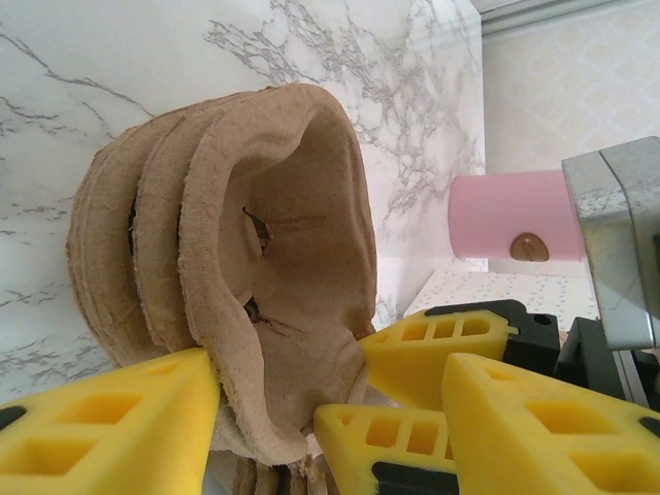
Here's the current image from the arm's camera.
Q: Does the pulp cup carrier near (258, 259) lie closer than 14 cm to the tips of the claw?
A) Yes B) No
A: A) Yes
